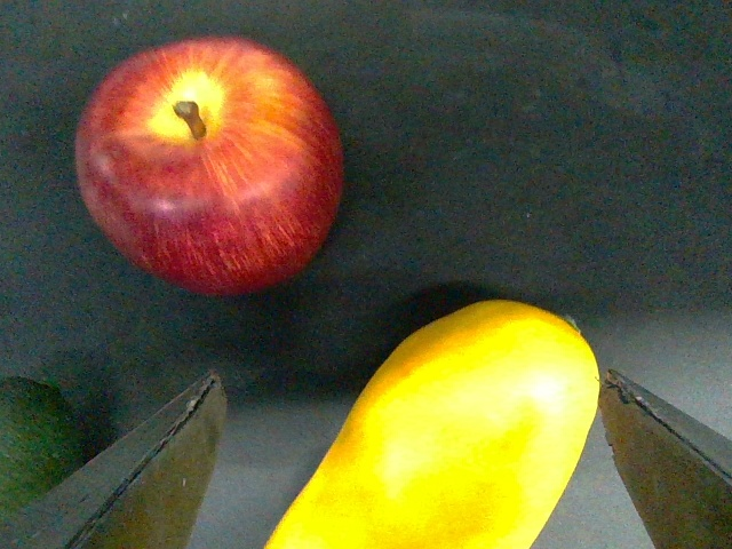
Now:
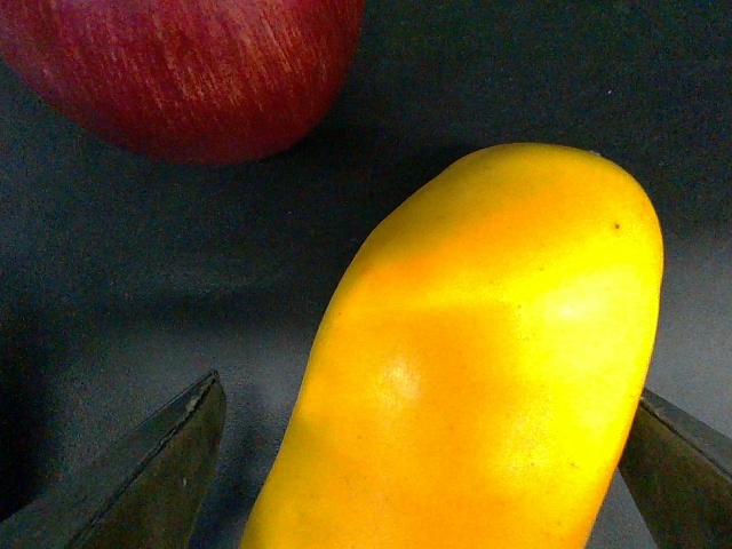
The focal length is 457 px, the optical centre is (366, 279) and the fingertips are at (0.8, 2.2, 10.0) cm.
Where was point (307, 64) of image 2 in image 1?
[304, 238]
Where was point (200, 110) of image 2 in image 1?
[237, 273]
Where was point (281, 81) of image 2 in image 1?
[288, 250]
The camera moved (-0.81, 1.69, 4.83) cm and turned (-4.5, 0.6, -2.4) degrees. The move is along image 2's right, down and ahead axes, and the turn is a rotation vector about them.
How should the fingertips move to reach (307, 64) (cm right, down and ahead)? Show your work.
Same point in image 1: (304, 238)
Lens distortion: small
Corrected for the turn = (304, 238) rotated by (4.5, -0.6, 2.4) degrees = (301, 199)
Disparity in y = 199 - 64 = 135 px
Pixels from centre = 199 - 279 = -80 px
Depth = (focal length * move down - pixels from centre * move ahead) / disparity = (457 * 1.69 - (-80) * 4.83) / 135 = (772.33 - (-386.4)) / 135 = 1158.73 / 135 = 8.6 cm
Right of the camera = (x - centre x) * depth / focal length = (307 - 366) * 8.6 / 457 = -1.1 cm
Down from the camera = (y - centre y) * depth / focal length = (64 - 279) * 8.6 / 457 = -4.0 cm
From the fingertips = (right, down, depth) - fingertips = (-1.1, -4.0, 8.6) - (0.8, 2.2, 10.0) = (-1.9, -6.2, -1.4) cm
Between the fingers? no
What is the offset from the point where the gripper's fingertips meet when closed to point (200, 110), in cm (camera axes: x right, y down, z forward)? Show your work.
Same point in image 1: (237, 273)
Lens distortion: small
Corrected for the turn = (237, 273) rotated by (4.5, -0.6, 2.4) degrees = (232, 231)
Disparity in y = 231 - 110 = 121 px
Pixels from centre = 231 - 279 = -48 px
Depth = (focal length * move down - pixels from centre * move ahead) / disparity = (457 * 1.69 - (-48) * 4.83) / 121 = (772.33 - (-231.84)) / 121 = 1004.17 / 121 = 8.3 cm
Right of the camera = (x - centre x) * depth / focal length = (200 - 366) * 8.3 / 457 = -3.0 cm
Down from the camera = (y - centre y) * depth / focal length = (110 - 279) * 8.3 / 457 = -3.1 cm
From the fingertips = (right, down, depth) - fingertips = (-3.0, -3.1, 8.3) - (0.8, 2.2, 10.0) = (-3.8, -5.3, -1.7) cm
Between the fingers? no
